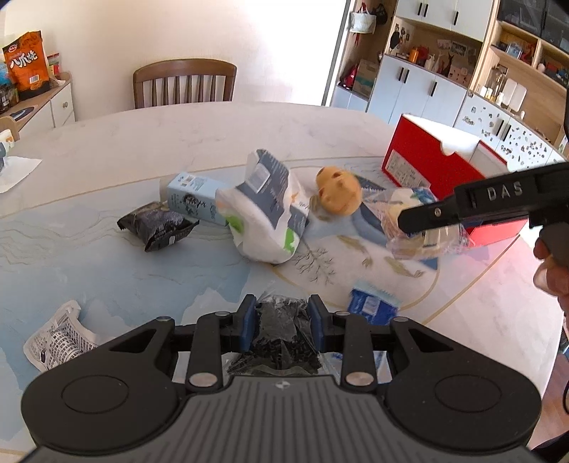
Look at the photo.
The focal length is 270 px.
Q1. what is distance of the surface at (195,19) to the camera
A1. about 79.2 cm

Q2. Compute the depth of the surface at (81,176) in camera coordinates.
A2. about 28.4 cm

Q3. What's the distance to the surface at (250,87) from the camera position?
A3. about 115.1 cm

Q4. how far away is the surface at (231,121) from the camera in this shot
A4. about 47.2 cm

